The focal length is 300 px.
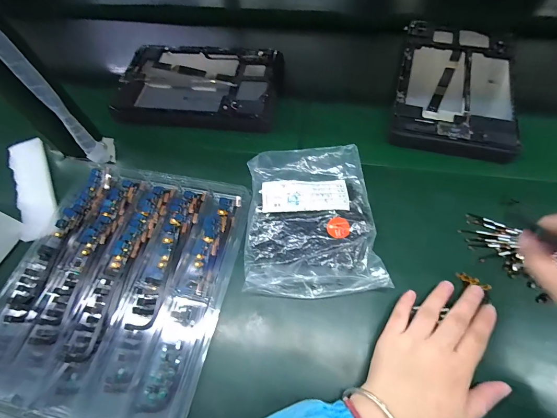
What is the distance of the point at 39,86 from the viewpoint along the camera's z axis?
30.7 cm

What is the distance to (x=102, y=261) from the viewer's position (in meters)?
0.322

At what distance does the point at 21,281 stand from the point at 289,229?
11.25 inches

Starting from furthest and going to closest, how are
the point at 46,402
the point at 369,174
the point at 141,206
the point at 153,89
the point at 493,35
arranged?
the point at 493,35 > the point at 153,89 > the point at 369,174 > the point at 141,206 > the point at 46,402

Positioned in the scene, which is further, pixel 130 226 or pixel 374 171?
pixel 374 171

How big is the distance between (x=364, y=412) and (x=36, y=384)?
0.947 ft

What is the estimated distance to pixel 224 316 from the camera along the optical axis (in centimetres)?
30.5

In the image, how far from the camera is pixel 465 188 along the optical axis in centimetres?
37.1

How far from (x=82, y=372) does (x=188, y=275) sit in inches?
4.92

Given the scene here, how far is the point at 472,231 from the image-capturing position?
0.329 metres

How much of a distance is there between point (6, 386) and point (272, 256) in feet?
0.909

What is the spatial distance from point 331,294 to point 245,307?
0.297ft

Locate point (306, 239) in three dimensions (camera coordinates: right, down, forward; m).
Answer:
(0.031, 0.033, 0.324)

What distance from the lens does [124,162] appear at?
1.383 ft

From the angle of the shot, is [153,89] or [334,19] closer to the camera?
[153,89]

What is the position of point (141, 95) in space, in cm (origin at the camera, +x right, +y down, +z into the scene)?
(-20.6, -17.0, 44.8)

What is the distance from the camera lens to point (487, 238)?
12.65 inches

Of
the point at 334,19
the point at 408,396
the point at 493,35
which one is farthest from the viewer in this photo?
the point at 493,35

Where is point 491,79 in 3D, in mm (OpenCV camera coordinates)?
(295, -179, 412)

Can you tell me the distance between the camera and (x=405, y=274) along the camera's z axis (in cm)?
31.8

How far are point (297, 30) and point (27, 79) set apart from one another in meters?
0.455

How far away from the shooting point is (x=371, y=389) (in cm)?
23.8
